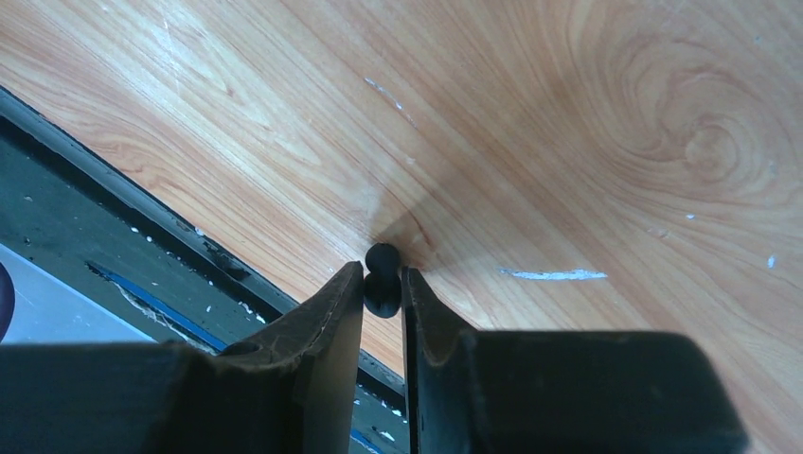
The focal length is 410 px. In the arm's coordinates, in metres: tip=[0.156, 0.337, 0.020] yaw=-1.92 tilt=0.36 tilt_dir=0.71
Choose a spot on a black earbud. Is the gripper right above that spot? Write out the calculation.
Black earbud: at (383, 257)
Going straight down, the gripper lands at: (381, 273)
Error right in the picture ≈ 0.000 m
Error up in the picture ≈ 0.005 m
Picture right, in the arm's axes = (cos(yaw), sin(yaw)) = (cos(-1.92), sin(-1.92)) = (-0.342, -0.940)
Picture up, in the arm's axes = (-sin(yaw), cos(yaw)) = (0.940, -0.342)
Move = error right × picture right + error up × picture up = 0.000 × (-0.342, -0.940) + 0.005 × (0.940, -0.342) = (0.005, -0.002) m
Target = tip + move = (0.156, 0.337) + (0.005, -0.002) = (0.161, 0.335) m
Distance to move = √(0.005² + (-0.002)²) = 0.005 m
Lined up (within 0.02 m)? 0.005 < 0.02, so yes
